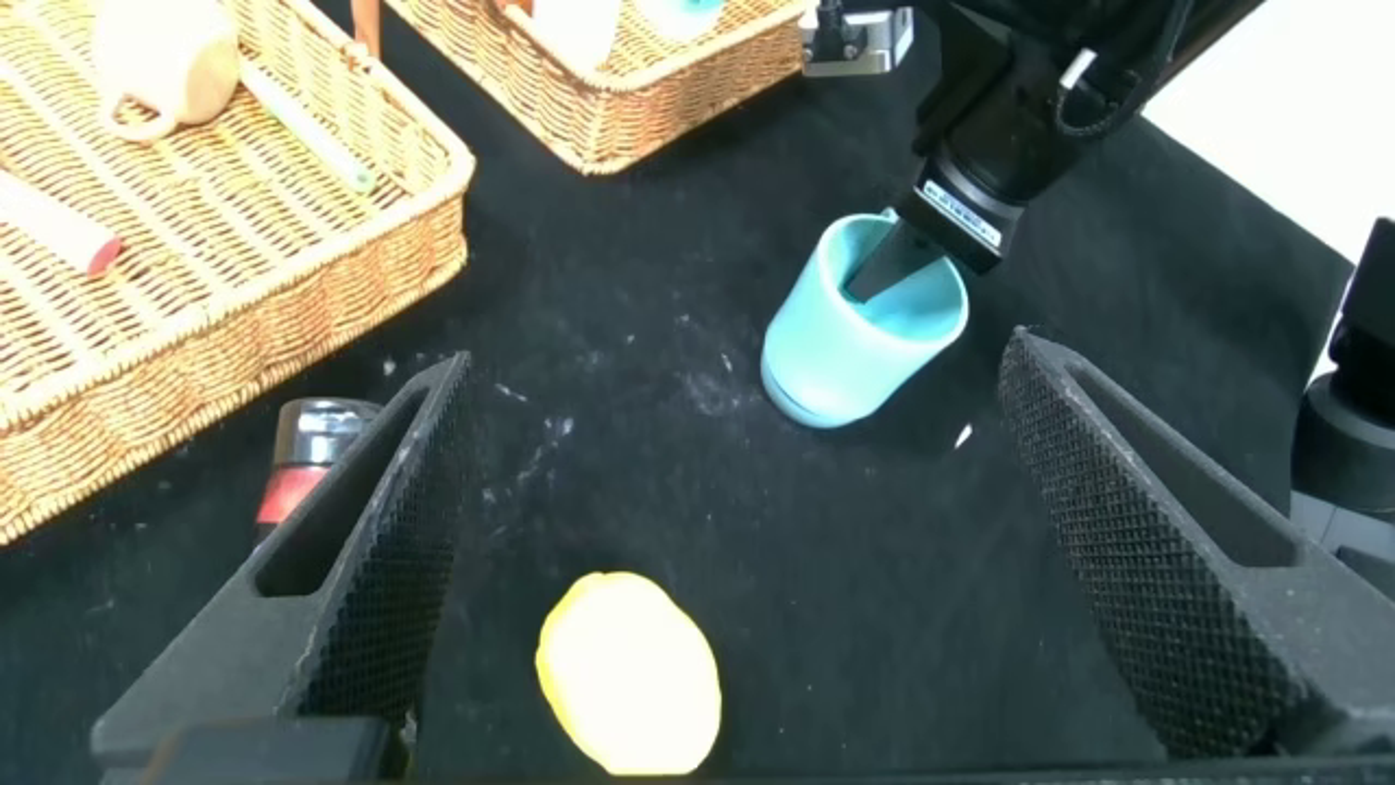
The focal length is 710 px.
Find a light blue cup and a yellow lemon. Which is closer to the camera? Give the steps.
Light blue cup: pixel (859, 328), depth ≈ 31.6 cm
Yellow lemon: pixel (628, 670), depth ≈ 25.2 cm
Comparison: 25.2 < 31.6
Answer: yellow lemon
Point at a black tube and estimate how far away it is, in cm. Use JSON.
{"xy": [306, 437], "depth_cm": 26.8}
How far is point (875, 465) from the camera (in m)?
0.390
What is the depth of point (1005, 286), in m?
0.498
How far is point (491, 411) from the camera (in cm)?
34.7
